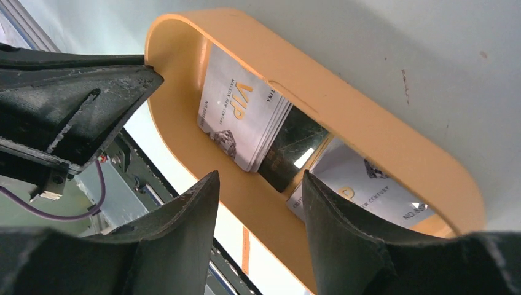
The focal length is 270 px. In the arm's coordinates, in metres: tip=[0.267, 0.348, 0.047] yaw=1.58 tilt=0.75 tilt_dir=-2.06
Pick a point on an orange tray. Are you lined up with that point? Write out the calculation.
Orange tray: pixel (381, 141)
Where the gripper would land if it went straight down: (281, 161)
Error right in the picture ≈ 0.055 m
Error up in the picture ≈ 0.042 m
Picture right, in the arm's axes = (cos(yaw), sin(yaw)) = (cos(1.58), sin(1.58)) = (-0.009, 1.000)
Picture up, in the arm's axes = (-sin(yaw), cos(yaw)) = (-1.000, -0.009)
Move = error right × picture right + error up × picture up = 0.055 × (-0.009, 1.000) + 0.042 × (-1.000, -0.009) = (-0.042, 0.055) m
New position = tip + move = (0.267, 0.348) + (-0.042, 0.055) = (0.225, 0.403) m
Distance to move = √((-0.042)² + 0.055²) = 0.069 m
Lined up (within 0.02 m)? 0.069 ≥ 0.02, so no
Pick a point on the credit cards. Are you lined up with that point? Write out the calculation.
Credit cards: pixel (246, 123)
Where the gripper would land if it went straight down: (281, 161)
Error right in the picture ≈ -0.025 m
Error up in the picture ≈ 0.020 m
Picture right, in the arm's axes = (cos(yaw), sin(yaw)) = (cos(1.58), sin(1.58)) = (-0.009, 1.000)
Picture up, in the arm's axes = (-sin(yaw), cos(yaw)) = (-1.000, -0.009)
Move = error right × picture right + error up × picture up = -0.025 × (-0.009, 1.000) + 0.020 × (-1.000, -0.009) = (-0.020, -0.025) m
New position = tip + move = (0.267, 0.348) + (-0.020, -0.025) = (0.247, 0.323) m
Distance to move = √((-0.020)² + (-0.025)²) = 0.032 m
Lined up (within 0.02 m)? 0.032 ≥ 0.02, so no
